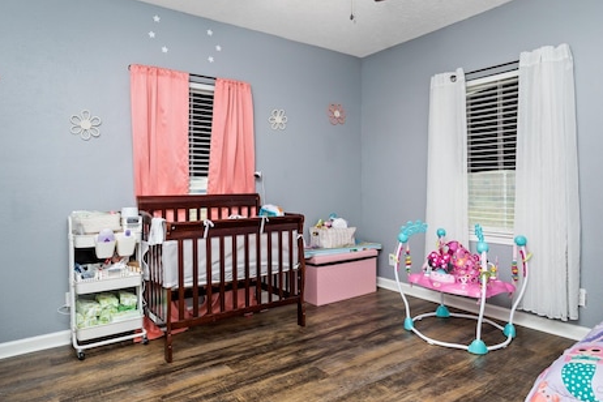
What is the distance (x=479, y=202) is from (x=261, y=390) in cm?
242

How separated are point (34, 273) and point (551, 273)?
3.67 metres

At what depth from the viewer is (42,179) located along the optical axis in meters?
2.78

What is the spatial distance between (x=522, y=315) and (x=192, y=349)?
2.55 m

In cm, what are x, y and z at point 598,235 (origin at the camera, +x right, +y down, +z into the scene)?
(206, 24, 272)

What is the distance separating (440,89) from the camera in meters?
3.62

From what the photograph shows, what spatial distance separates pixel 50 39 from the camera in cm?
278

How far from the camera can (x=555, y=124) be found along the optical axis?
2.84 meters

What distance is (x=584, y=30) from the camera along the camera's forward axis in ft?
9.02

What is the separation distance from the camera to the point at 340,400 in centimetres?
207

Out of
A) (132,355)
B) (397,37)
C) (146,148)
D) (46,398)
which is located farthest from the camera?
(397,37)

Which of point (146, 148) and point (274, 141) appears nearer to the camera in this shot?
point (146, 148)

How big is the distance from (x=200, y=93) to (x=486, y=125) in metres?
2.51

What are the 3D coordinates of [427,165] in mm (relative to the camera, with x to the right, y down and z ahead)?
(1220, -349, 3808)

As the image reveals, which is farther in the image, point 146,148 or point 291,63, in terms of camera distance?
point 291,63

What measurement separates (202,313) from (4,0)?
251 cm

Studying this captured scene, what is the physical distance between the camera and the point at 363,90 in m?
4.56

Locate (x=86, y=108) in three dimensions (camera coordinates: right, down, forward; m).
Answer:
(-1.57, -0.68, 2.93)

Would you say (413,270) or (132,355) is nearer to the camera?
(132,355)

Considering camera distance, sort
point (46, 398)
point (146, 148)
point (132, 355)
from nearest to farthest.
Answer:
point (46, 398) → point (132, 355) → point (146, 148)

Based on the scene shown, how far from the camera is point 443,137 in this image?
142 inches

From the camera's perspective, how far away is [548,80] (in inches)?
113

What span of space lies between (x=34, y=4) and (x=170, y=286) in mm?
2144
